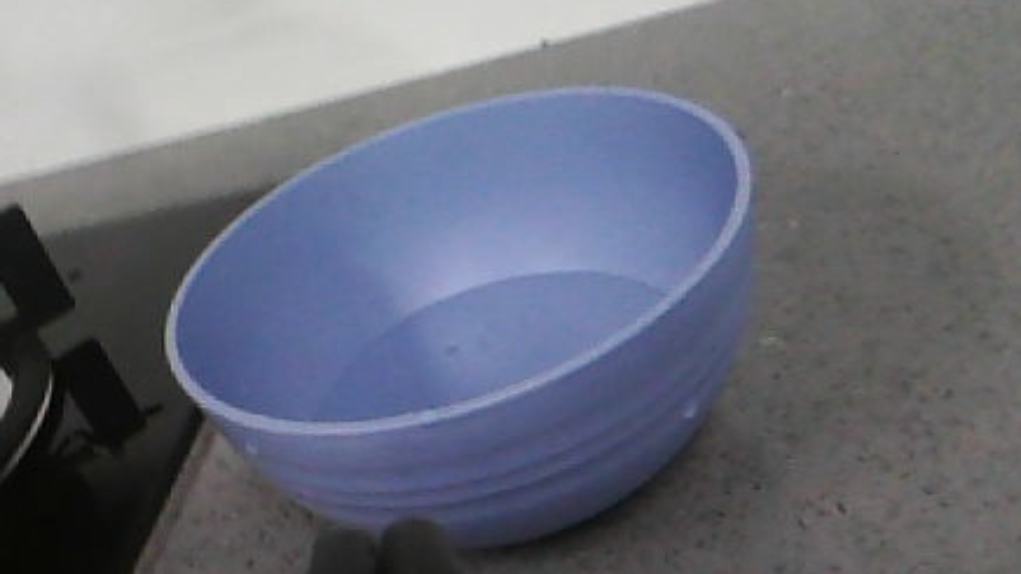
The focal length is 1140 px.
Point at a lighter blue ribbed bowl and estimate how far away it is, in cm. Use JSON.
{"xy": [471, 329], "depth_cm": 34.9}
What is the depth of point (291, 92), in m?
0.619
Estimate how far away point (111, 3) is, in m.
0.604
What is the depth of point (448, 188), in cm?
35.3
